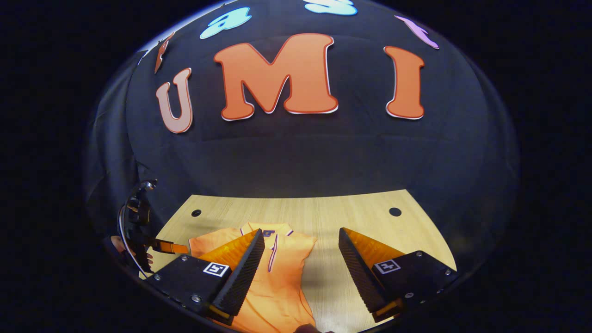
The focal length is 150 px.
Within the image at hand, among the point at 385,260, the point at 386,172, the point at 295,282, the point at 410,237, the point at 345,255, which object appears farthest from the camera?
the point at 386,172

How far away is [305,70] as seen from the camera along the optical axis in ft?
1.023

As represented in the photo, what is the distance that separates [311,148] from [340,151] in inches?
3.67

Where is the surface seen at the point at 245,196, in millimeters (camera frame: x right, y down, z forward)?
(-217, 122, 596)

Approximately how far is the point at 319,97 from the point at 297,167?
262 millimetres

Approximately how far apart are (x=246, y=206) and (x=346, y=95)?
1.823 feet

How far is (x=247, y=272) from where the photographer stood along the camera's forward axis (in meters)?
0.082

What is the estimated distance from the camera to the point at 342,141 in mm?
430

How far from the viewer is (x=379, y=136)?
1.336ft

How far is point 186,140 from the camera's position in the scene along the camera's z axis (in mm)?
460

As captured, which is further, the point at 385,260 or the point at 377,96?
the point at 377,96

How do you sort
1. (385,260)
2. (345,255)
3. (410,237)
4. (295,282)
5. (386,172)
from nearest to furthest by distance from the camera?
(385,260) → (345,255) → (295,282) → (410,237) → (386,172)

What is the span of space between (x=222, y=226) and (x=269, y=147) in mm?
354

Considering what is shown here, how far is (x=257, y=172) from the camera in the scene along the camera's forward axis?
1.700 feet

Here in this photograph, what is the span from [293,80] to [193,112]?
36.0cm

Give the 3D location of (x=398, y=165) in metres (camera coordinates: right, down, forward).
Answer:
(0.378, -0.023, 0.461)

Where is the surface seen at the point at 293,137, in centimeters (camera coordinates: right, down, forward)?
(-0.8, -11.3, 43.4)

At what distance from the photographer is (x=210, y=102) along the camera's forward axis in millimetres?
371

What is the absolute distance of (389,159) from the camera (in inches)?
17.74

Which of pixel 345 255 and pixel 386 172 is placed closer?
pixel 345 255

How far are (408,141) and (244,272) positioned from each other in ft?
1.868

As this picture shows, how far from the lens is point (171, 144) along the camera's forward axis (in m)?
0.470
